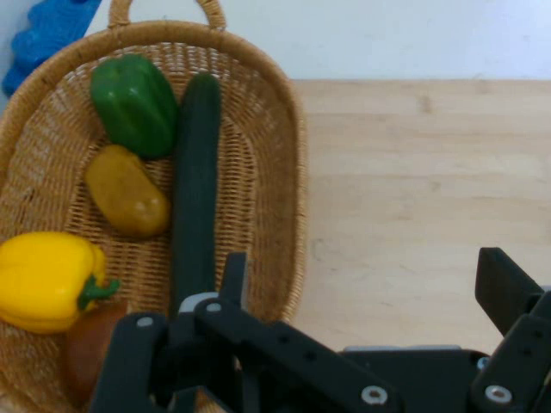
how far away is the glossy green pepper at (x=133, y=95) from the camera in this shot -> ~44.4 centimetres
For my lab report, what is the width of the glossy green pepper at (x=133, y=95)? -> ~7.1 centimetres
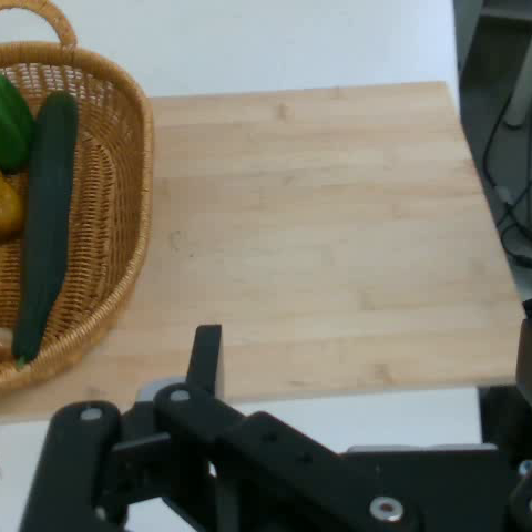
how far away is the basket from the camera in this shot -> ~63.5 centimetres
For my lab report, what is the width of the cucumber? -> ~3.5 centimetres
